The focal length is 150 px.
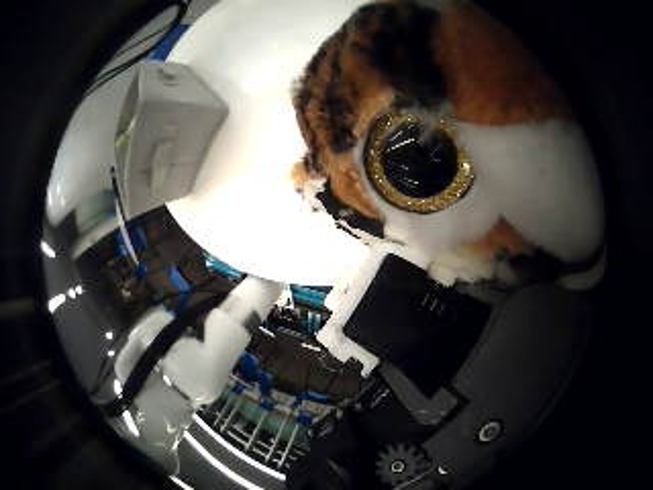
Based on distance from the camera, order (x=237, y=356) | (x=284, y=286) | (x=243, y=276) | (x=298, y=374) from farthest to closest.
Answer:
(x=298, y=374)
(x=243, y=276)
(x=284, y=286)
(x=237, y=356)

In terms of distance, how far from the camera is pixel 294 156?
0.192 meters

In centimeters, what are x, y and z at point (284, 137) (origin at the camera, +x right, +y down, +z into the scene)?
(-5.6, -14.4, 18.4)

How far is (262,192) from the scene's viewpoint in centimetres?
22.9

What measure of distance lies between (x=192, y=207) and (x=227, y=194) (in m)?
0.145

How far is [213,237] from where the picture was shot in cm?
31.1

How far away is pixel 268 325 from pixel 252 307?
46.7 centimetres

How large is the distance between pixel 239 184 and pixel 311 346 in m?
0.662

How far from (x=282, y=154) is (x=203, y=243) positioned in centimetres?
32.3

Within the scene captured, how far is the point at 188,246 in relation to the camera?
1652 millimetres

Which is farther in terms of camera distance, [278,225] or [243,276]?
[243,276]

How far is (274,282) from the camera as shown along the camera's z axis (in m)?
0.339

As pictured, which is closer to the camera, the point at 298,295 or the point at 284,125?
the point at 284,125

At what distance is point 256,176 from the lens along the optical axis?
22.0cm

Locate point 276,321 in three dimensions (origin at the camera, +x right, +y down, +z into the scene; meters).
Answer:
(-0.235, 0.388, 0.671)

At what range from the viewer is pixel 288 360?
2294mm

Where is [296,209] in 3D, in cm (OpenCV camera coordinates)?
(-4.2, -4.9, 22.6)

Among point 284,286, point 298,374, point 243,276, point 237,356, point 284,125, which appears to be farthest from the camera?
point 298,374

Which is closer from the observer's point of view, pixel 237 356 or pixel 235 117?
pixel 235 117

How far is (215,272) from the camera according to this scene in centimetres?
48.6

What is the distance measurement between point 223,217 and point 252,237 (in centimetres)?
8.0

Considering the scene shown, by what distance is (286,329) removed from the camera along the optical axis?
2.244 feet

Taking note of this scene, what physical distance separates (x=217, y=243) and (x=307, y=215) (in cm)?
24.9
